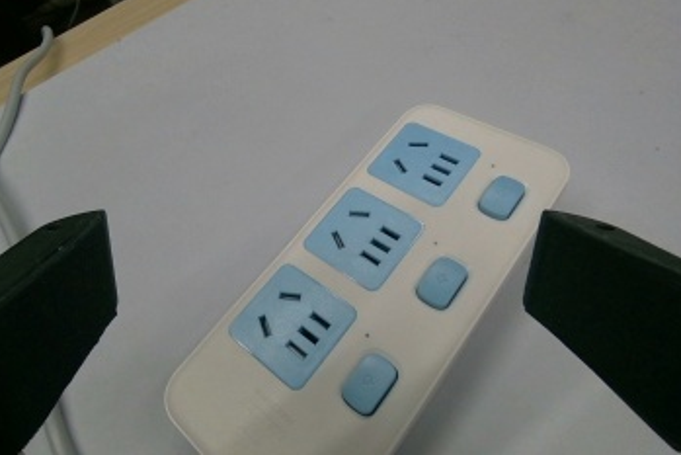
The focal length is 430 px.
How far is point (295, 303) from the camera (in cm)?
15.0
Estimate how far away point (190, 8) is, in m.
0.325
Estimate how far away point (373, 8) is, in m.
0.280
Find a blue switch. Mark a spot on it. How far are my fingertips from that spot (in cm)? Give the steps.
Where the fingertips would meet: at (325, 249), depth ~ 11.4 cm
Blue switch: at (502, 196), depth ~ 15.5 cm
Ahead = object depth - fingertip depth = 15.5 - 11.4 = 4.1 cm
Right of the fingertips ~ 6.9 cm
Down from the fingertips ~ -1.7 cm
Straight-line distance = sqrt(ahead**2 + right**2 + down**2) = sqrt(4.1**2 + 6.9**2 + (-1.7)**2) = 8.2 cm
